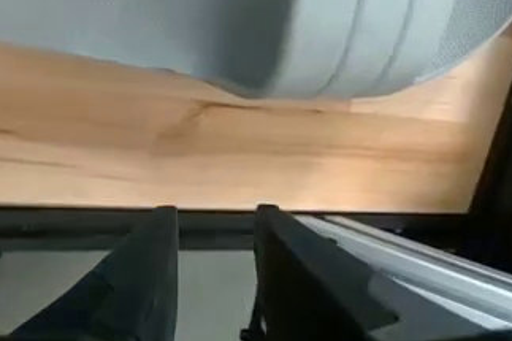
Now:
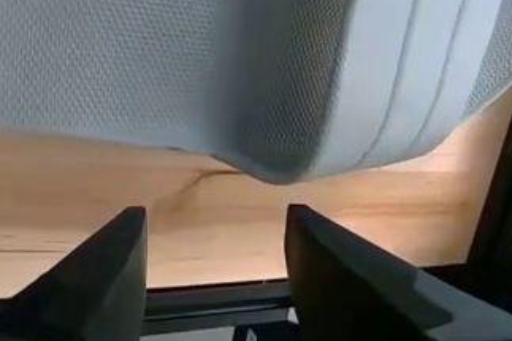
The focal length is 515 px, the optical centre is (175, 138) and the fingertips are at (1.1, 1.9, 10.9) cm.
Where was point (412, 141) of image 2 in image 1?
[381, 73]
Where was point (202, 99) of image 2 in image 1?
[189, 25]
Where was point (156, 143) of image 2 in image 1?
[151, 65]
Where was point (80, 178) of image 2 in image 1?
[94, 102]
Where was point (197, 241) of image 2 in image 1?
[201, 168]
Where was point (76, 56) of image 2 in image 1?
out of view
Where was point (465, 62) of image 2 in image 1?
out of view
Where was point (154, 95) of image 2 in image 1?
[148, 19]
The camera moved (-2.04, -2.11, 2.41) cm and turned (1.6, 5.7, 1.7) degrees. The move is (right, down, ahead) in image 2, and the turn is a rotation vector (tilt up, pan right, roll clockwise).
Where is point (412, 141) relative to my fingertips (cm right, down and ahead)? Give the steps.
In image 1: (381, 73)
Lens distortion: small
With the camera's turn undone = (381, 73) rotated by (-1.6, -5.7, -1.7) degrees = (321, 84)
Disparity in x = 321 - 412 = -91 px
Pixels from centre = 321 - 175 = 146 px
Depth = (focal length * move right - pixels from centre * move ahead) / disparity = (515 * (-2.04) - 146 * 2.41) / (-91) = (-1050.6 - 351.86) / (-91) = -1402.46 / (-91) = 15.4 cm
Right of the camera = (x - centre x) * depth / focal length = (412 - 175) * 15.4 / 515 = 7.1 cm
Down from the camera = (y - centre y) * depth / focal length = (141 - 138) * 15.4 / 515 = 0.1 cm
Offset = (right, down, depth) - fingertips = (7.1, 0.1, 15.4) - (1.1, 1.9, 10.9) = (6.0, -1.8, 4.5) cm
Is that point where the fingertips would close? no
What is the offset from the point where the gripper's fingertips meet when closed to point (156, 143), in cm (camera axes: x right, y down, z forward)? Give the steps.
In image 1: (151, 65)
Lens distortion: small
With the camera's turn undone = (151, 65) rotated by (-1.6, -5.7, -1.7) degrees = (97, 80)
Disparity in y = 80 - 143 = -63 px
Pixels from centre = 80 - 138 = -58 px
Depth = (focal length * move down - pixels from centre * move ahead) / disparity = (515 * (-2.11) - (-58) * 2.41) / (-63) = (-1086.65 - (-139.78)) / (-63) = -946.87 / (-63) = 15.0 cm
Right of the camera = (x - centre x) * depth / focal length = (156 - 175) * 15.0 / 515 = -0.6 cm
Down from the camera = (y - centre y) * depth / focal length = (143 - 138) * 15.0 / 515 = 0.1 cm
Offset = (right, down, depth) - fingertips = (-0.6, 0.1, 15.0) - (1.1, 1.9, 10.9) = (-1.7, -1.8, 4.1) cm
Is that point where the fingertips would close? no
